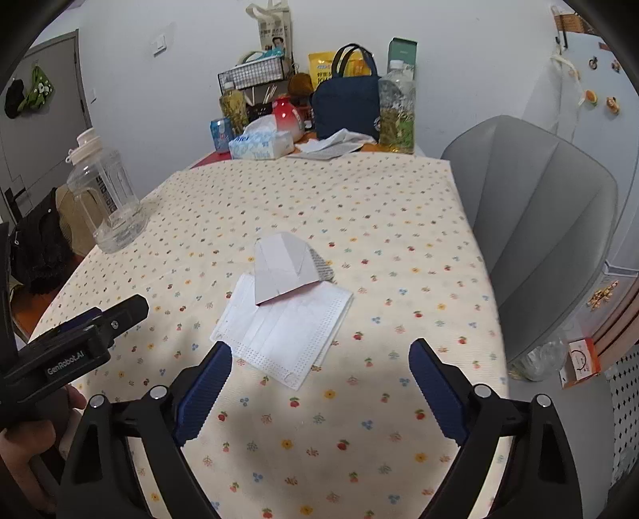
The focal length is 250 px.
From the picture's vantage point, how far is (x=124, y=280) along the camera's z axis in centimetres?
26.9

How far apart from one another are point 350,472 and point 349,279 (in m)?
0.170

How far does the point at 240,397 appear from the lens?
0.160 metres

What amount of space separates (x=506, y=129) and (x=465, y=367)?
22.66 inches

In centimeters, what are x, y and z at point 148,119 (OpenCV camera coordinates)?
(-90.1, -81.5, 86.4)

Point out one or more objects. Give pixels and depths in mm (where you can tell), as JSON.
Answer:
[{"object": "white face mask", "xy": [284, 335], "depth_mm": 194}, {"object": "flowered tablecloth", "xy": [360, 224], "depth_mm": 300}, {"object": "grey chair", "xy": [535, 224]}]

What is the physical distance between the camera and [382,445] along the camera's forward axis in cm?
12.8

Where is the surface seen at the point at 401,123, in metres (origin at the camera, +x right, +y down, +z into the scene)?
(0.181, -0.333, 0.446)

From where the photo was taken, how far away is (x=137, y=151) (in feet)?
3.298

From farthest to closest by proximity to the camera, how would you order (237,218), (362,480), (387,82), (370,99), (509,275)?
1. (370,99)
2. (509,275)
3. (387,82)
4. (237,218)
5. (362,480)

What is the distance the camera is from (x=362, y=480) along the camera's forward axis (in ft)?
0.368

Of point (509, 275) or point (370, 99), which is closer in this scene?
point (509, 275)

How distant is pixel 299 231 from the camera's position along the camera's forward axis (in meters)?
0.298

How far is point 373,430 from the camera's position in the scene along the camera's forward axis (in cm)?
13.6

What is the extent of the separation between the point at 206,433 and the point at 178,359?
0.075 m

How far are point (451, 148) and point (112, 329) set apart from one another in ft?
2.247

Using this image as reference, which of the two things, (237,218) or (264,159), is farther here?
(264,159)

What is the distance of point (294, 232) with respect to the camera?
29.8 centimetres
